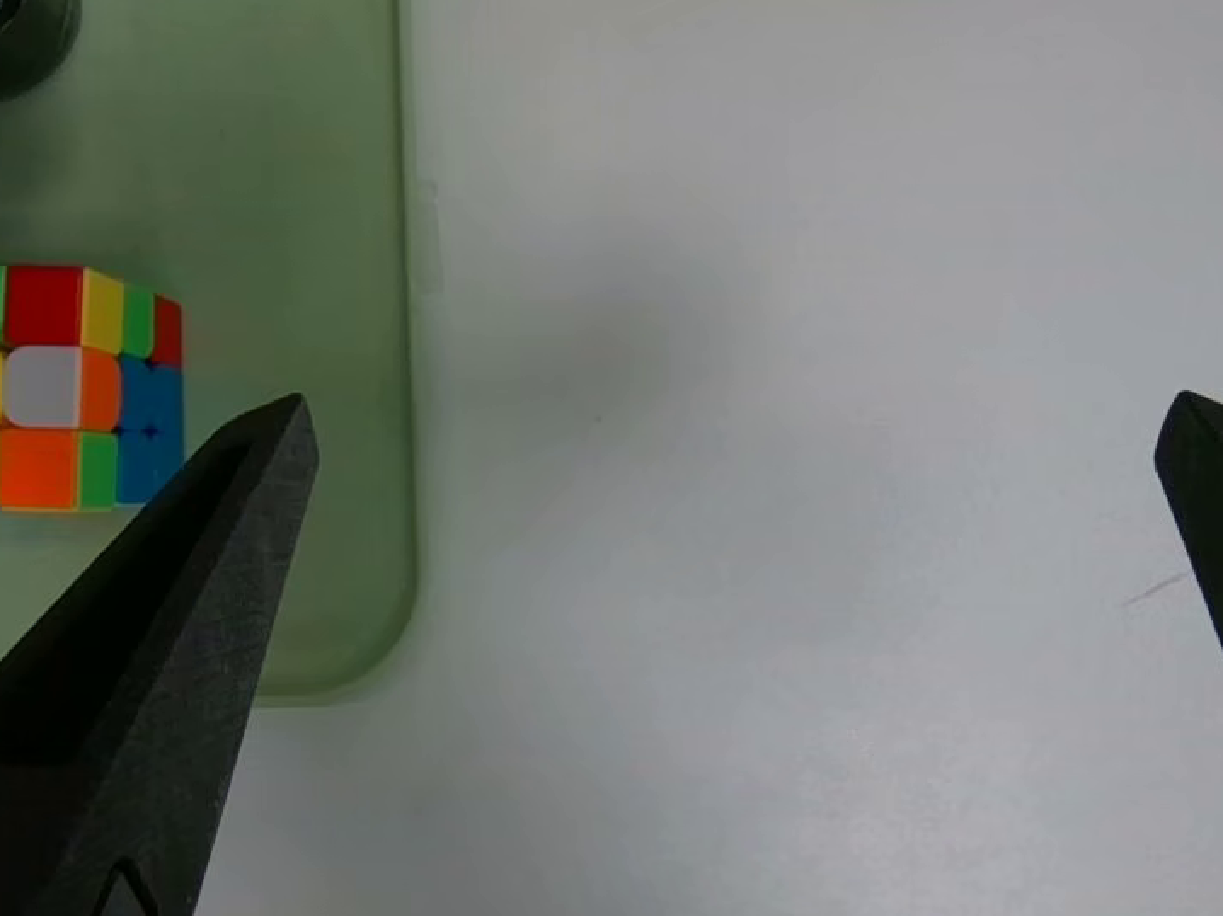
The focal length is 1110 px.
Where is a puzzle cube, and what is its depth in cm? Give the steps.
Pixel: (11, 361)
Edge pixels: (9, 508), (19, 266)
Apparent size = √((19 - 9)² + (508 - 266)²) = 242 px
Real size ≈ 5.5 cm
Depth = focal length · real size / apparent size = 1110 · 5.5 / 242 = 25.2 cm
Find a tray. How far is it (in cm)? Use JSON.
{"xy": [193, 166], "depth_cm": 30.6}
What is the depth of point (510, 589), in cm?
30.3
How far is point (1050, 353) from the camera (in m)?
0.305
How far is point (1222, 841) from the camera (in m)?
0.300
